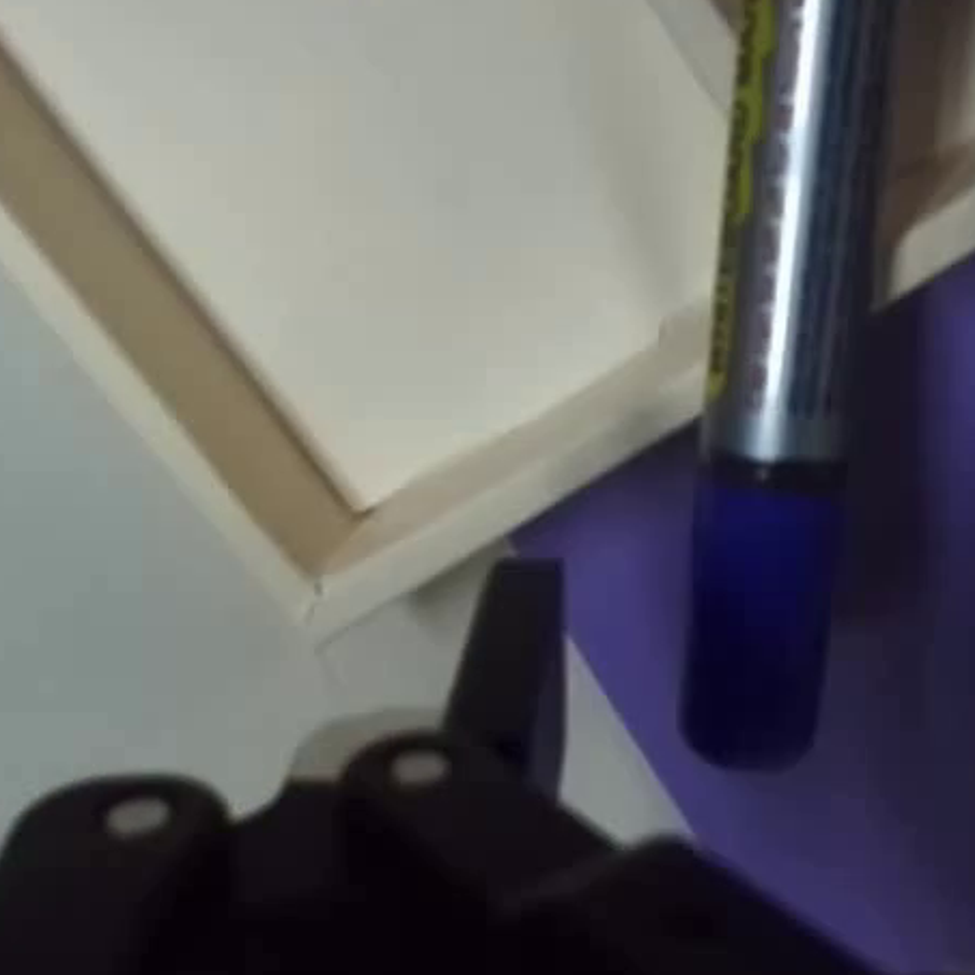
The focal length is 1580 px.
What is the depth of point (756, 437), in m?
0.191
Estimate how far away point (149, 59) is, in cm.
21.1
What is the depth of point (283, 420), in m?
0.227
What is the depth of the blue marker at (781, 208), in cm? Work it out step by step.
Actual span ≈ 1.8 cm
Opposite edges: (722, 202), (876, 219)
Span in the image = √((876 − 722)² + (219 − 202)²) = 155 px
Distance = focal length × actual span ÷ span in the image = 1580 × 1.8 ÷ 155 = 18.3 cm
